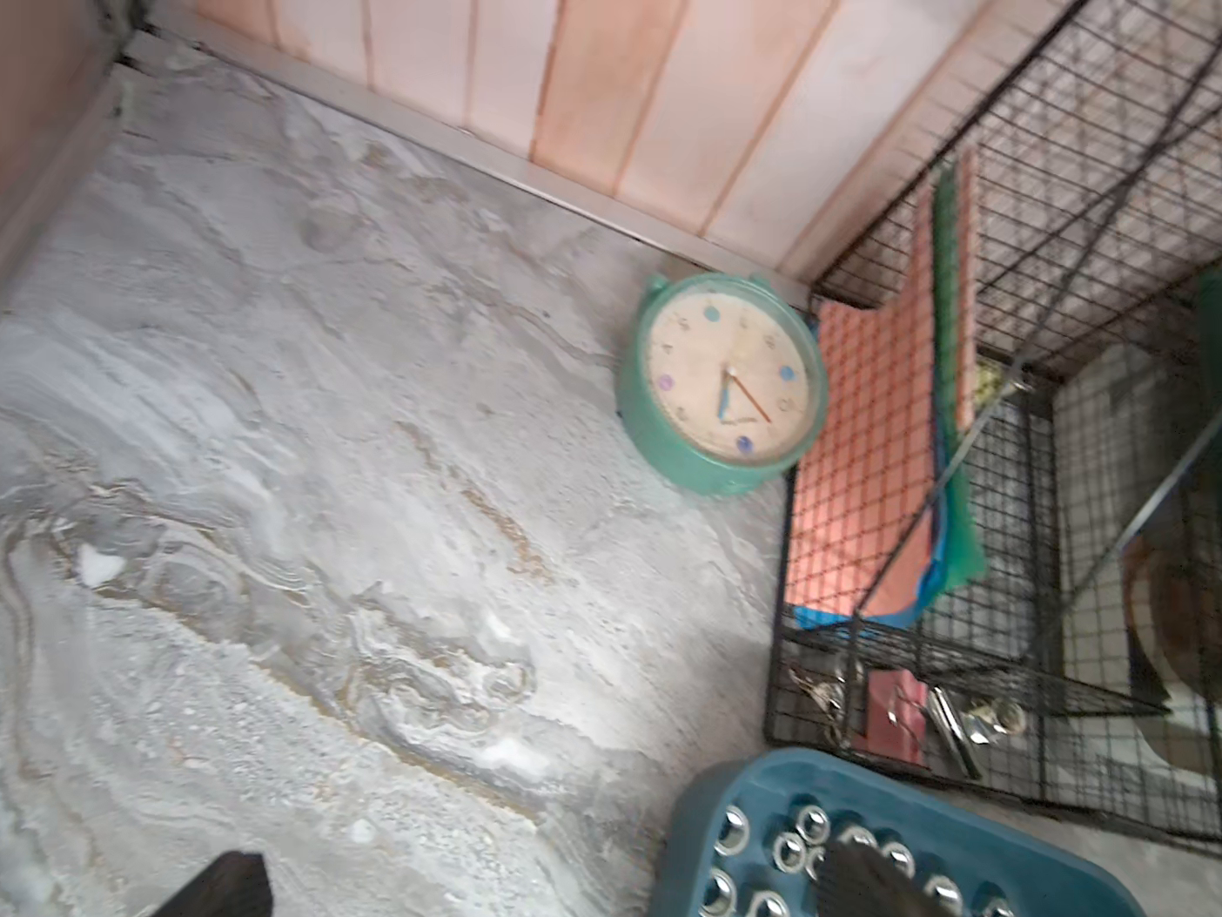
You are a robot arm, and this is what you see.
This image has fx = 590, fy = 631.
Sorting by position in the frame with the highest in the image listed first, which of the round green clock or the silver nut near [770, 912] comes first?
The round green clock.

If the items were numbered upward starting from the bottom of the picture, which of the silver nut near [770, 912] or the round green clock gets the smaller number?
The silver nut.

